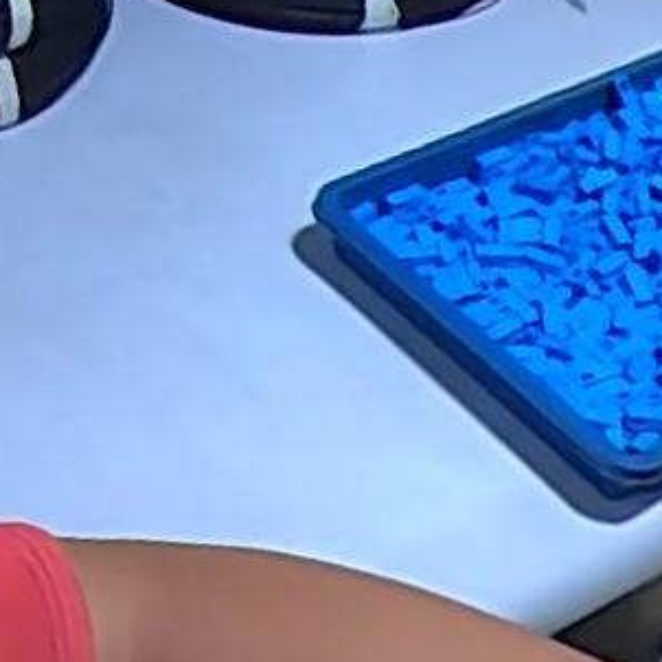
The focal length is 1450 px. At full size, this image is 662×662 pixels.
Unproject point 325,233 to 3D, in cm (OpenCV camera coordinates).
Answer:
(-0.3, -5.2, 77.2)

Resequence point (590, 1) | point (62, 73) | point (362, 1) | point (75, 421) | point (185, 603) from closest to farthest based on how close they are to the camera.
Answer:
point (185, 603)
point (75, 421)
point (62, 73)
point (362, 1)
point (590, 1)

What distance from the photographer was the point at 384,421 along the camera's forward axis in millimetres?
712

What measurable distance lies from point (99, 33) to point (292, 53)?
0.476 feet

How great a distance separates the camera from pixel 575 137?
2.758ft

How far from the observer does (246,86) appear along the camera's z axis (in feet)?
2.946

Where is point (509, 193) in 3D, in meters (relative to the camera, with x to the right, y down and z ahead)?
(0.098, -0.076, 0.812)

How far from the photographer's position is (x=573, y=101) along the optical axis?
2.807 feet

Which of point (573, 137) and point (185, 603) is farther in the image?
point (573, 137)

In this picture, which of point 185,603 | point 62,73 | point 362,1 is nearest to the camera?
point 185,603

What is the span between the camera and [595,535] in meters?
0.674

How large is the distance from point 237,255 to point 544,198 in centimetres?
17.4

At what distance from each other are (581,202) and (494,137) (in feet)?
0.199

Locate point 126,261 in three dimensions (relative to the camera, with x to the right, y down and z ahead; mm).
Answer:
(-108, -36, 762)

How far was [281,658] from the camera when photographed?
1.109 ft

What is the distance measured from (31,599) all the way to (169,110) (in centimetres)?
57.2

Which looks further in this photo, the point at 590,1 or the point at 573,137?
the point at 590,1

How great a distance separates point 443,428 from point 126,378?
0.159m

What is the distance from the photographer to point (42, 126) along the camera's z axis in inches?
32.28

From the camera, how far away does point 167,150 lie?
2.772 ft

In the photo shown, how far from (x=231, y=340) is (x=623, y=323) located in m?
0.203

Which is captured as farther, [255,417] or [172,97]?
[172,97]

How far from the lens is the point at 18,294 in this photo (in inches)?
29.05
